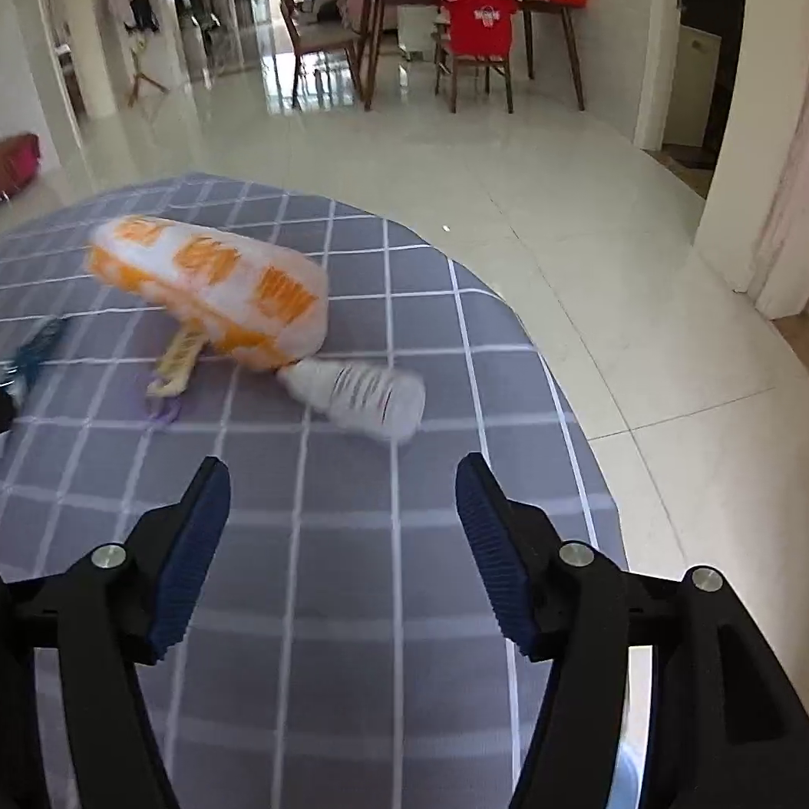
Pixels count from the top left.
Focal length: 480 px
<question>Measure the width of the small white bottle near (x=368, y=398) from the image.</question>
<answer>2.6 cm</answer>
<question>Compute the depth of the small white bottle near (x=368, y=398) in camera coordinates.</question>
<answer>17.1 cm</answer>
